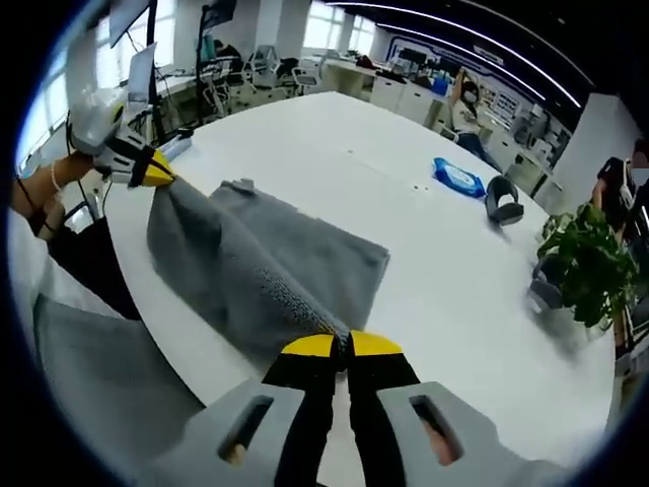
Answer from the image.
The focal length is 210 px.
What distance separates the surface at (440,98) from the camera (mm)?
2116 mm, roughly.
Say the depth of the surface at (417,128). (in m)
Depth: 0.847 m.
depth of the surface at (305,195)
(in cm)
41.1 cm.
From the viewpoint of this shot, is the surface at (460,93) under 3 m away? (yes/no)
yes
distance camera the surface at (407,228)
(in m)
Looks like 0.403 m.
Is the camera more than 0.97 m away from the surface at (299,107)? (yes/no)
no
